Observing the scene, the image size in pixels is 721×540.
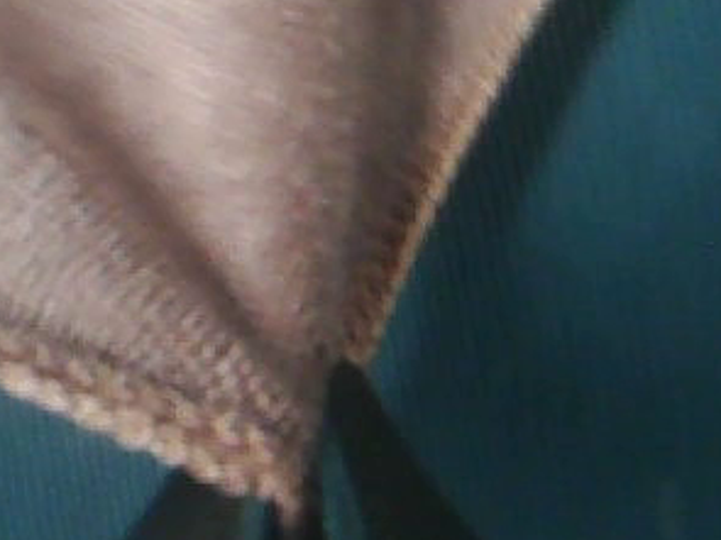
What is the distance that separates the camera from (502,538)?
0.459 ft

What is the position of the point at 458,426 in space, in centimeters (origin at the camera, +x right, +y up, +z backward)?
(1.1, -1.7, -13.9)

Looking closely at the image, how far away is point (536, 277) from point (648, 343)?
14 millimetres

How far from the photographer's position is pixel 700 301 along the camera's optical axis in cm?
13.4

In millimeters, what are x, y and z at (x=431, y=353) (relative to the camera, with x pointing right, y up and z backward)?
(8, -9, -138)

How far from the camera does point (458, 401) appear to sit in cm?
13.8

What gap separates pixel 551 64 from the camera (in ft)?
0.434

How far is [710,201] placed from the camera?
0.132 meters

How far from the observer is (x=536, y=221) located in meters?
0.134

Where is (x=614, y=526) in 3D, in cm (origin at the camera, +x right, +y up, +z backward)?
(2.7, -2.7, -13.8)

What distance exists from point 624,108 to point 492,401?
0.035 m

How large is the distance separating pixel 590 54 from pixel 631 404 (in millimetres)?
38

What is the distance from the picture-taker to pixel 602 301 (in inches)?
5.32

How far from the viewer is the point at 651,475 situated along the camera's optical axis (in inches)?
5.40

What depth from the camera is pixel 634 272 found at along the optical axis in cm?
13.4
